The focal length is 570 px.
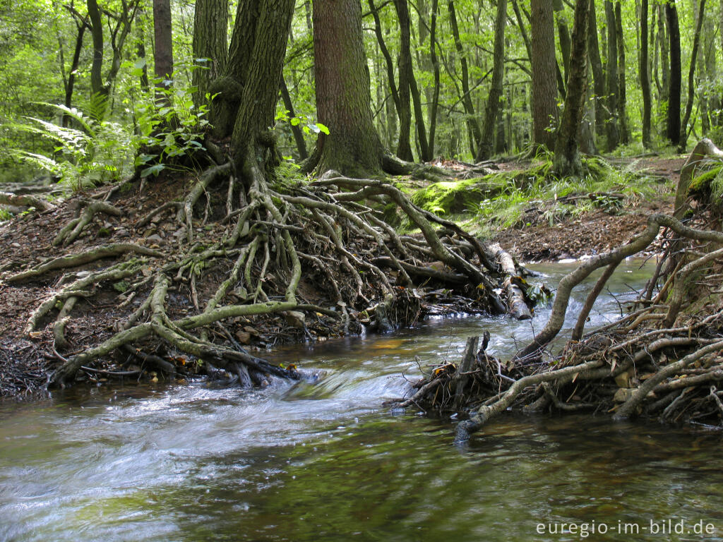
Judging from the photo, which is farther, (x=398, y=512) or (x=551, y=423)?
(x=551, y=423)

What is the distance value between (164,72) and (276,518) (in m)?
7.89

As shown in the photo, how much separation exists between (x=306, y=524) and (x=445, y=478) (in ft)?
2.32

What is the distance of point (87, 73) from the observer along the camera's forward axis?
63.1 ft

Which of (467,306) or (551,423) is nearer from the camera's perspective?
(551,423)

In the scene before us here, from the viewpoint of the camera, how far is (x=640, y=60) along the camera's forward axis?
19.3 m

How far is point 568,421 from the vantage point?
3.21m

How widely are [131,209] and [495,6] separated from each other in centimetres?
2569

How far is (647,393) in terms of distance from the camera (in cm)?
302

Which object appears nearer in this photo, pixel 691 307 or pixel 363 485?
pixel 363 485

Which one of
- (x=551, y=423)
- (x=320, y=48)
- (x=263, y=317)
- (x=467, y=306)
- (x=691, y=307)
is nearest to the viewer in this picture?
(x=551, y=423)

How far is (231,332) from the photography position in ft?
18.9

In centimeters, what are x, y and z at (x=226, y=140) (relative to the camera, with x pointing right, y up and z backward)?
(-175, 170, -737)

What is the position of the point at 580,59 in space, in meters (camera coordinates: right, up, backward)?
(3.92, 3.79, -10.17)

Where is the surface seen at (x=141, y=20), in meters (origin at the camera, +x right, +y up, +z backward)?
(-8.25, 9.41, -21.28)

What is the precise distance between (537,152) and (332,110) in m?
6.52

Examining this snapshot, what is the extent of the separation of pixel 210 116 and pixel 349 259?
2.63m

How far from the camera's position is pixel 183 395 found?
439 cm

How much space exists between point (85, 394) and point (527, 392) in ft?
11.0

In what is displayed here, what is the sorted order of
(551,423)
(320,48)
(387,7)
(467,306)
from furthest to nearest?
(387,7) → (320,48) → (467,306) → (551,423)

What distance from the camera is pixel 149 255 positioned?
6.20 meters

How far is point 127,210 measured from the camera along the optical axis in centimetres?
700

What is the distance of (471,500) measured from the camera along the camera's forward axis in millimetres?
2410
